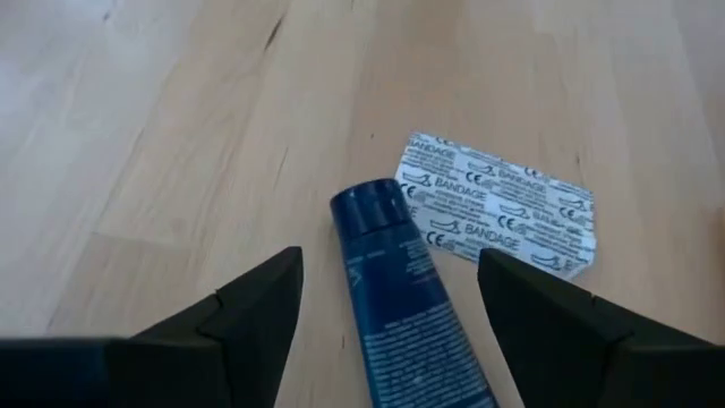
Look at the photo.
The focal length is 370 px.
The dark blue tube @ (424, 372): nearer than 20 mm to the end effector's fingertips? Nope
